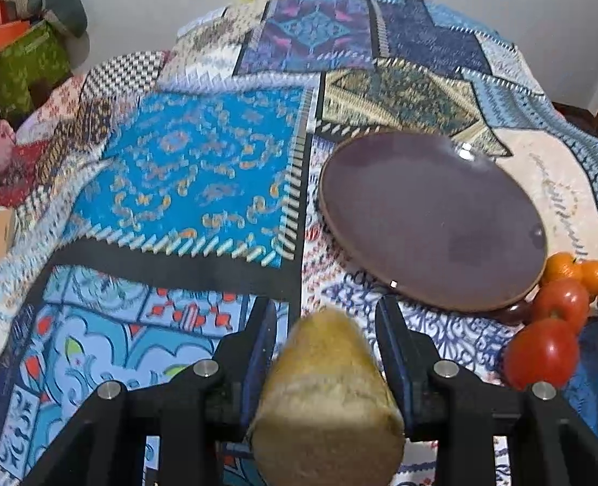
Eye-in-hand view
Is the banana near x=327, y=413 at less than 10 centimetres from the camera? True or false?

true

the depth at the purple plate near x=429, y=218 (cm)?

Maybe 25.1 centimetres.

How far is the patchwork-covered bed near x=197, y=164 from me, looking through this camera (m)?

That's 0.285 metres.

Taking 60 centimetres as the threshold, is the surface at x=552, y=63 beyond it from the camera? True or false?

true

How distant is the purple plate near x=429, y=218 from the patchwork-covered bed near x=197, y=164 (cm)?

Approximately 20.5 centimetres.

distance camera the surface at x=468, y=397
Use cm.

Estimated at 6.3 centimetres.

